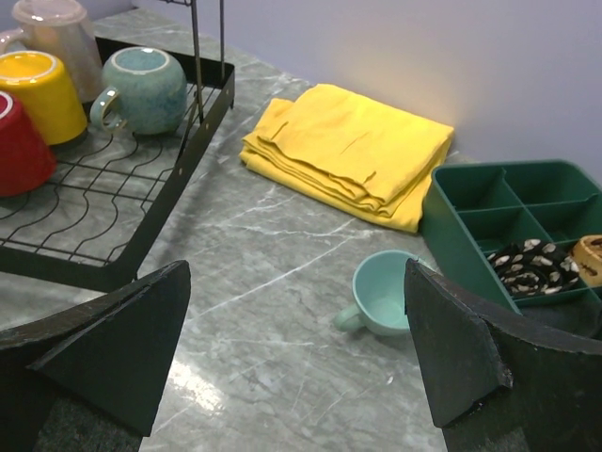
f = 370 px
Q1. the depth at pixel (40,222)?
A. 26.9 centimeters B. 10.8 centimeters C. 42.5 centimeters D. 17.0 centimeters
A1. C. 42.5 centimeters

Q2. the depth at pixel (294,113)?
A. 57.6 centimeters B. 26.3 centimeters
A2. A. 57.6 centimeters

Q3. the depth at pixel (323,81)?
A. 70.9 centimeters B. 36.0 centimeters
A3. A. 70.9 centimeters

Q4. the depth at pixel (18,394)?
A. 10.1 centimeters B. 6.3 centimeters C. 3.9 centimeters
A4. B. 6.3 centimeters

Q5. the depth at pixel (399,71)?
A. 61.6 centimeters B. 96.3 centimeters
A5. A. 61.6 centimeters

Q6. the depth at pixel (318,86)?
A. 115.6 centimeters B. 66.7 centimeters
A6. B. 66.7 centimeters

